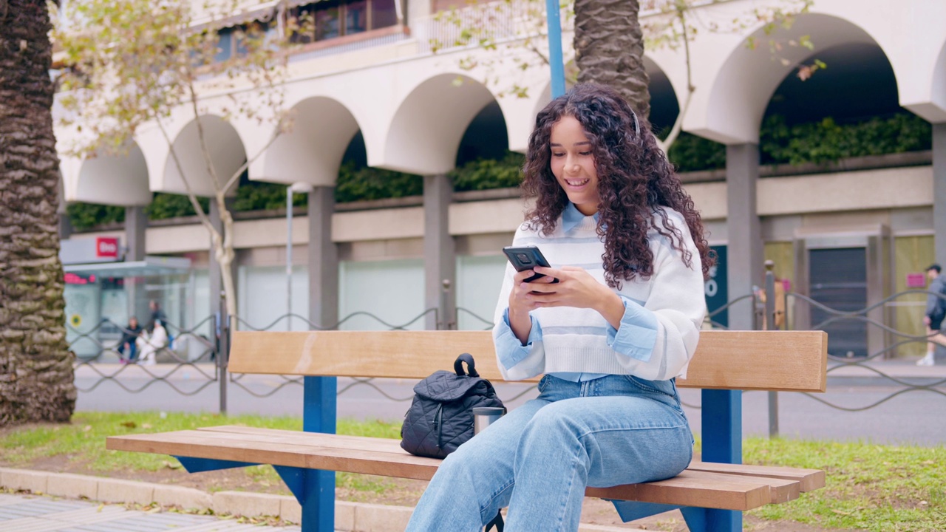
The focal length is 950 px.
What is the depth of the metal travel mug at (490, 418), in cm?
317.8
